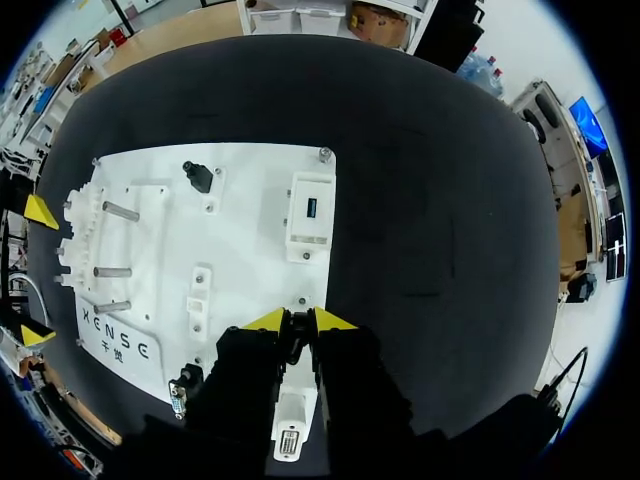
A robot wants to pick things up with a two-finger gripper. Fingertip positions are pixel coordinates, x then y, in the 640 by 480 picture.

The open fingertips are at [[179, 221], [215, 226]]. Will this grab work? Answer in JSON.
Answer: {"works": false, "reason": "misses"}

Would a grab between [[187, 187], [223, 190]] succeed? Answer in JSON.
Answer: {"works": true}

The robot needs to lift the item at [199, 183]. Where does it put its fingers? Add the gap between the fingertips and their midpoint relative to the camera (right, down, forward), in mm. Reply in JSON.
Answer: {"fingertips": [[180, 175], [237, 193]], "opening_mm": 55, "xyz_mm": [-75, -38, 140]}

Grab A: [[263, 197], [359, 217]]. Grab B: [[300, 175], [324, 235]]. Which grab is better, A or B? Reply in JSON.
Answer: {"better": "A", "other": "finger_hits_object"}

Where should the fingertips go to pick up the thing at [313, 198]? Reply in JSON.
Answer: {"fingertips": [[274, 212], [346, 216]]}

